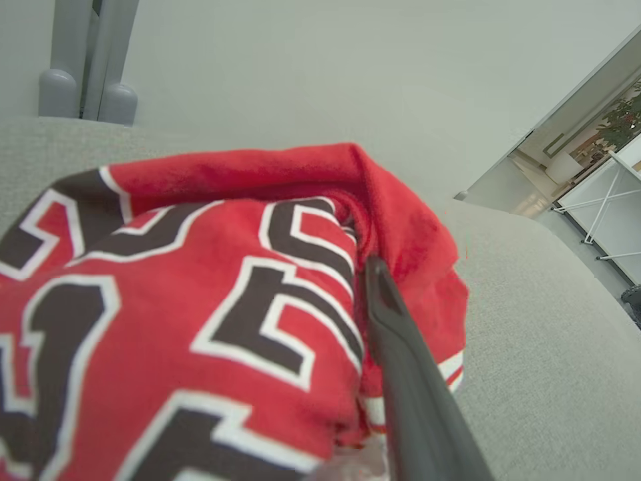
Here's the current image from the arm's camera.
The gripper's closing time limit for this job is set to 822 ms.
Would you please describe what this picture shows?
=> A dark gripper finger reaches against a crumpled red garment with black and white lettering, which lies on a light grey fabric surface in a bright indoor space.
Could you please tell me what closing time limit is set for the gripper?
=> The gripper's closing time limit is set to 822 ms.
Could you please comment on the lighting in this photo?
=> Bright, soft and fairly even.
What is the distance between the surface at x=331, y=35 and the surface at x=527, y=321, measured point to point in centimetres?
=> 47.6 centimeters
Could you tell me how far apart the surface at x=513, y=30 and the seat at x=565, y=347 really are in centimetres?
=> 57.2 centimeters
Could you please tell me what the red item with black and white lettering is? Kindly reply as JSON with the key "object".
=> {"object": "a piece of clothing, apparently a sports jersey"}
